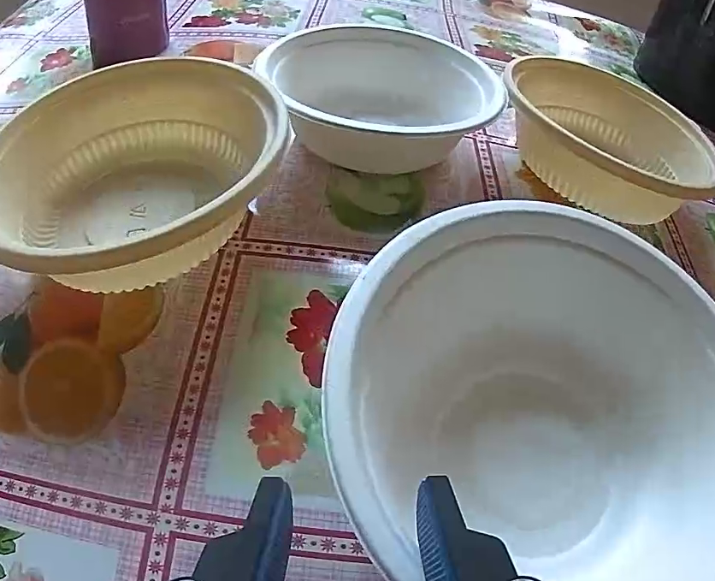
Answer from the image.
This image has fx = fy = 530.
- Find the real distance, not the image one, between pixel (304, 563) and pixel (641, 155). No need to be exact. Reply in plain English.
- approx 32 centimetres
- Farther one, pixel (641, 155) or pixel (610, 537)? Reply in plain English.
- pixel (641, 155)
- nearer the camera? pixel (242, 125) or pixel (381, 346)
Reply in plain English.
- Should be pixel (381, 346).
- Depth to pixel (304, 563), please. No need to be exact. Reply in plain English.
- Approximately 15 centimetres.
